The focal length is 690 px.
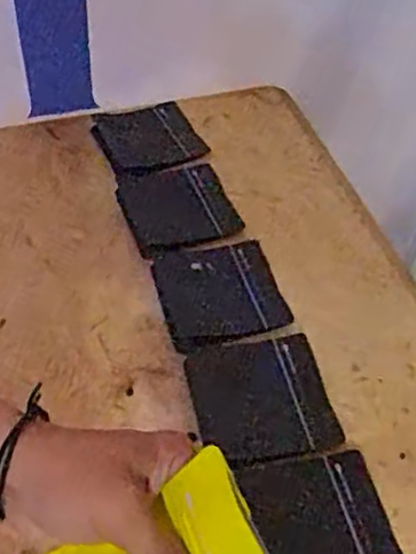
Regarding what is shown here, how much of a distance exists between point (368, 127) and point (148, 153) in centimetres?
64.3

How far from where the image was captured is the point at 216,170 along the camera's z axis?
3.227ft

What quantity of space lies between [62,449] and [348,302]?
1.903 ft

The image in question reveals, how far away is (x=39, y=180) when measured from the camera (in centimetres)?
95.9

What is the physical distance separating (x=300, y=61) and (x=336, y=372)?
800 mm

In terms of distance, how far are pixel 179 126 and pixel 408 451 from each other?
567 millimetres

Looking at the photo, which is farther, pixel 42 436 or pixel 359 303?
pixel 359 303

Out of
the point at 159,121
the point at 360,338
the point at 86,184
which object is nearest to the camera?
the point at 360,338

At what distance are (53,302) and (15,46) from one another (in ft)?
1.196

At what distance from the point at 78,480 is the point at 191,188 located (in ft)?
2.125

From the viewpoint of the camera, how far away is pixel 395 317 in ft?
2.771

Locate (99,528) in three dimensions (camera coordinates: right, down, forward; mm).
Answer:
(-52, 117, 333)

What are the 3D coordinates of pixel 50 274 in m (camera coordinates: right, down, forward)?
(-0.196, -0.003, 0.850)

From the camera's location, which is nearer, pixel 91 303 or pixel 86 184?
pixel 91 303

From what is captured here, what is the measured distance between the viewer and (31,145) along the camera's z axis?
1005mm

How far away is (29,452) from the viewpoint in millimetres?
345

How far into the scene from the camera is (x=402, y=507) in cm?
71.0

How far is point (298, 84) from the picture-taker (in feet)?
4.787

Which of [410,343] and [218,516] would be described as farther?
[410,343]

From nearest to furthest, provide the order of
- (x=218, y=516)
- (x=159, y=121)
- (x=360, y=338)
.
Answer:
(x=218, y=516)
(x=360, y=338)
(x=159, y=121)

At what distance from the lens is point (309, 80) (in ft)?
4.607

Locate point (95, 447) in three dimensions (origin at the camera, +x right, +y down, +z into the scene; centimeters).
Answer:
(-5.6, 8.3, 34.5)

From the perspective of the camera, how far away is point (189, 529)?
13.27 inches
